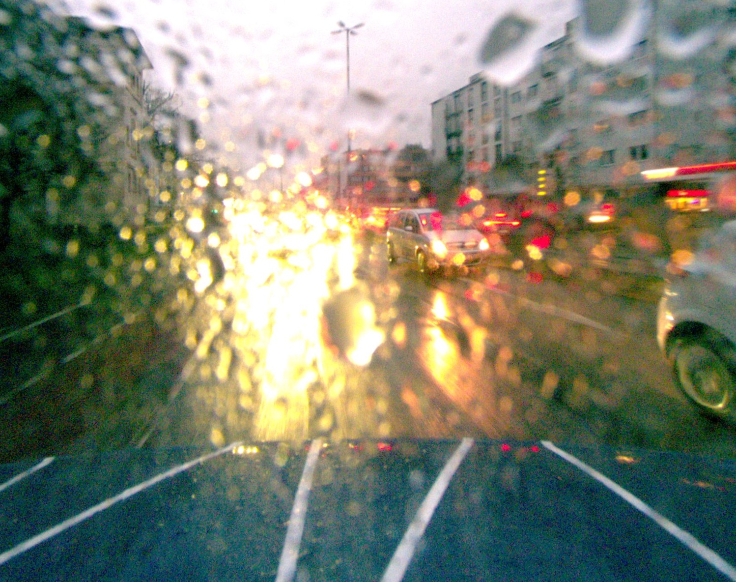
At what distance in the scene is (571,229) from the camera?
35690mm

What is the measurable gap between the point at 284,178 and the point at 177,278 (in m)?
4.30

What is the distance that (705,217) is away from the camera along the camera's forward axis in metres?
38.3

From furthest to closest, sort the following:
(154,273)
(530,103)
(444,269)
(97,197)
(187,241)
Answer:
(530,103) → (187,241) → (97,197) → (154,273) → (444,269)

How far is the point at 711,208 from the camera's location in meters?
38.4

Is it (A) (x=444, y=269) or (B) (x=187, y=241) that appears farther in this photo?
(B) (x=187, y=241)

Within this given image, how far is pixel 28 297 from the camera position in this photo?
894cm

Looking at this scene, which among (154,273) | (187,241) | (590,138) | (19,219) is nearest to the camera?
(154,273)

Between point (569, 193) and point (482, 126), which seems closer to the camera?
point (569, 193)

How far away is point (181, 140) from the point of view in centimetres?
2983

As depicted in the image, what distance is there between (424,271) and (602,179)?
120 feet

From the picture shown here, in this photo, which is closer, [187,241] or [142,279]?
[142,279]

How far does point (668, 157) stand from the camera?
36279 millimetres

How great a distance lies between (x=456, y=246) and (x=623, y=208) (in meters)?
30.3

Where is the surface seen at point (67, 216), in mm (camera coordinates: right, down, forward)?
(-17922, -4304, 24500)

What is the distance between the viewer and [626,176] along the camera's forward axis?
39.1 meters

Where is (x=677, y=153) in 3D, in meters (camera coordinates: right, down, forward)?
(23.98, -10.96, 36.51)

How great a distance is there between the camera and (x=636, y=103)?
37.1m

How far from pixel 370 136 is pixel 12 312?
24584 millimetres

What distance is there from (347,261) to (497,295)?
22.8m

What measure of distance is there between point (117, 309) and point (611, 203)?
36.5m

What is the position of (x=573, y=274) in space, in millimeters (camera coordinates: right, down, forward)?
(4203, -419, 9933)

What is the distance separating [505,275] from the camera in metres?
11.1
